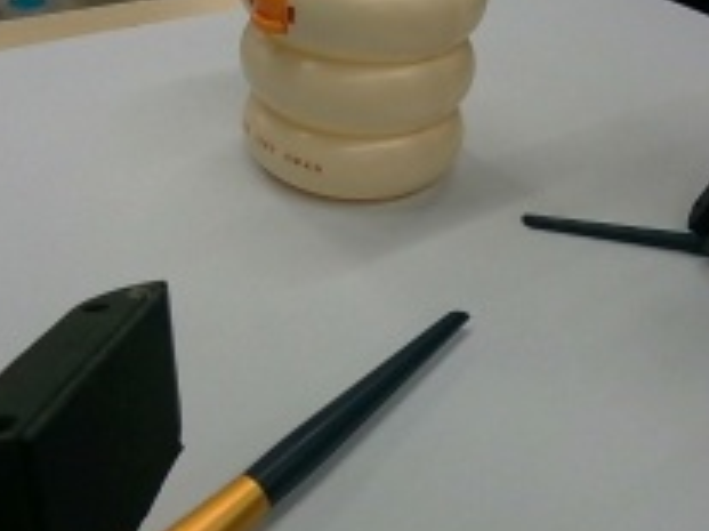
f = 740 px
[INFO] distance from the cream ringed holder located at (361,66) to the spot at (107,375): 22 centimeters.
[INFO] the spot at (101,32) distance from the spot at (693,118): 36 centimeters.
[INFO] the cream ringed holder located at (361,66) z-depth: 28 centimeters.
[INFO] the spot at (190,464) rearward offset from the spot at (107,375): 14 centimeters.
[INFO] camera depth of the spot at (683,173): 37 centimeters.
[INFO] the spot at (693,118) camera depth: 42 centimeters.
[INFO] distance camera to the spot at (364,351): 26 centimeters.
[INFO] the spot at (101,32) depth: 46 centimeters.
